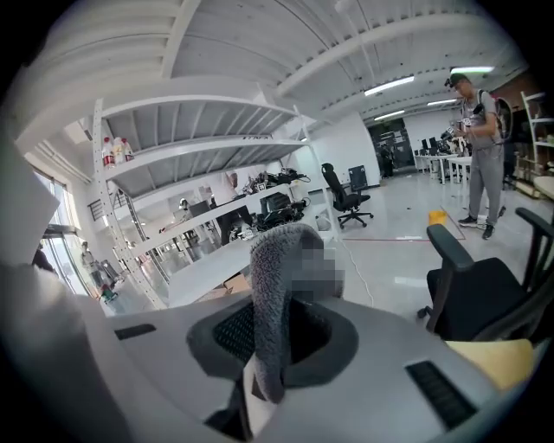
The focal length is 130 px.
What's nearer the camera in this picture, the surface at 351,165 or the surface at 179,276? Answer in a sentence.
The closer one is the surface at 179,276.

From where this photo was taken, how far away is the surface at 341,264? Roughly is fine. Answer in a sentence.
The camera is 1.4 m from the surface at 341,264.

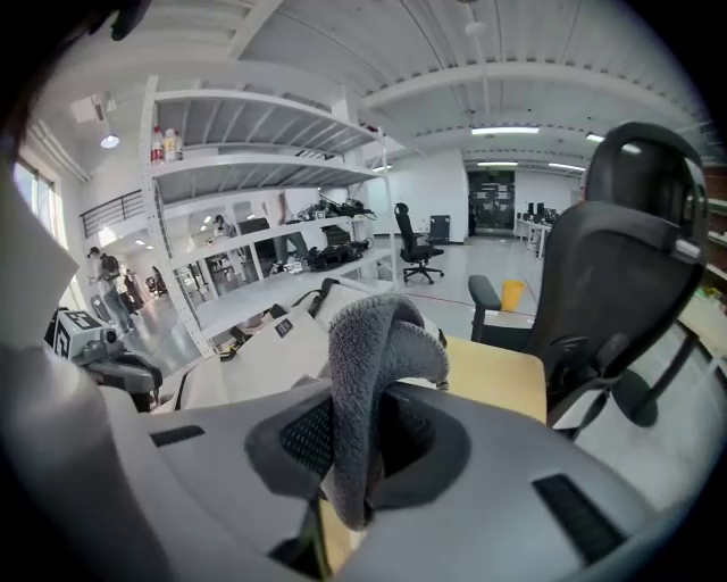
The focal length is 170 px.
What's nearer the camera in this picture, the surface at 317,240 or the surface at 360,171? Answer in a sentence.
The closer one is the surface at 360,171.

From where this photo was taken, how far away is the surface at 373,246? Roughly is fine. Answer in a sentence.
The camera is 2.2 m from the surface at 373,246.

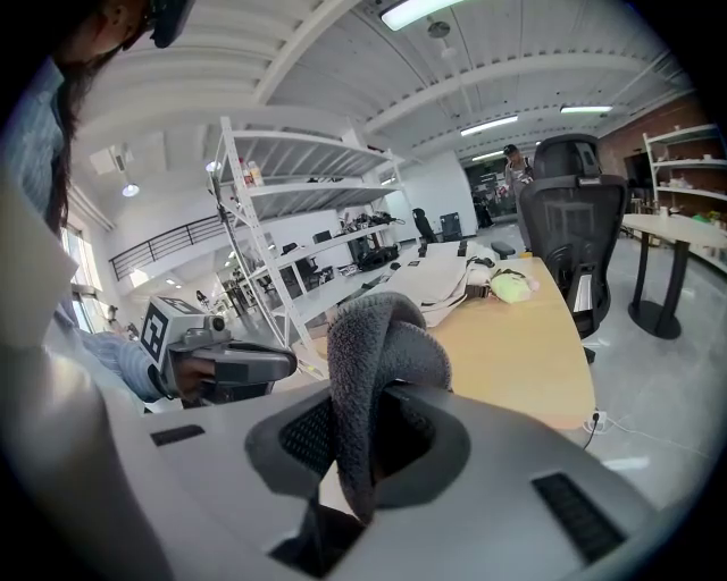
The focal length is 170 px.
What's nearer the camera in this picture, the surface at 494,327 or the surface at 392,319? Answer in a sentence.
The closer one is the surface at 392,319.

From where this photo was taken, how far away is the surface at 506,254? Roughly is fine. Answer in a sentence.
The camera is 0.7 m from the surface at 506,254.

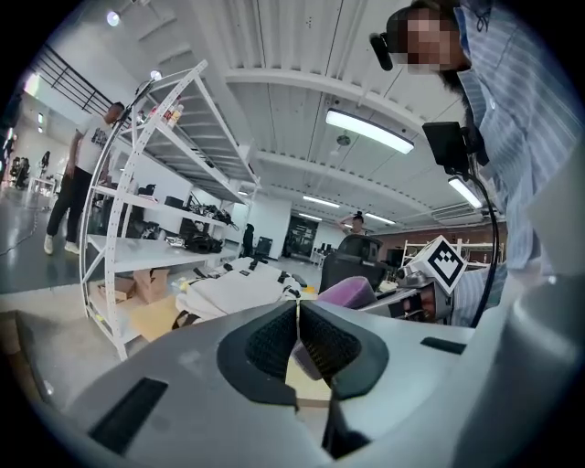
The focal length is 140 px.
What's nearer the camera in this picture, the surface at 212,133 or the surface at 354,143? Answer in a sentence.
The closer one is the surface at 212,133.

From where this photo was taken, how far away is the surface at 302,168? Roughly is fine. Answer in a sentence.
The camera is 3.0 m from the surface at 302,168.

